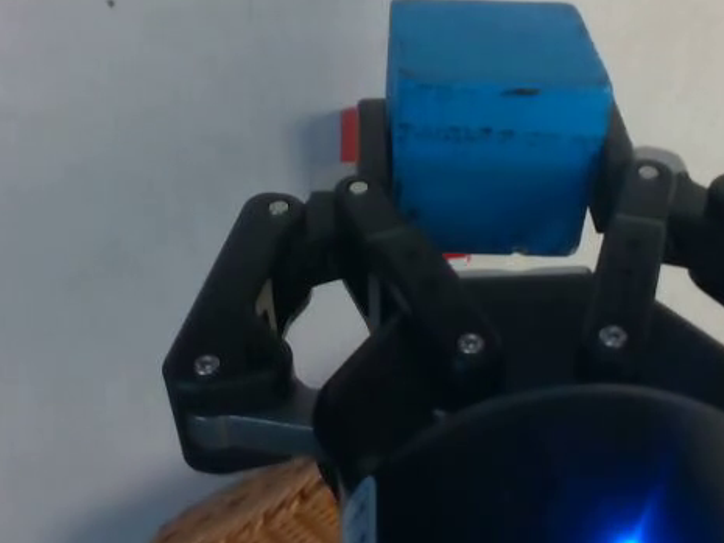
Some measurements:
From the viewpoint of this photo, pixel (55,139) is 41.2 centimetres away.
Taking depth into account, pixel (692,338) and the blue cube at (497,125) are 6.4 centimetres apart.
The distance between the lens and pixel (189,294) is 46.5 centimetres.
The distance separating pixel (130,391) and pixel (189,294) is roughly 7.8 centimetres.
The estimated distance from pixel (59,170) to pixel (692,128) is 27.6 centimetres.
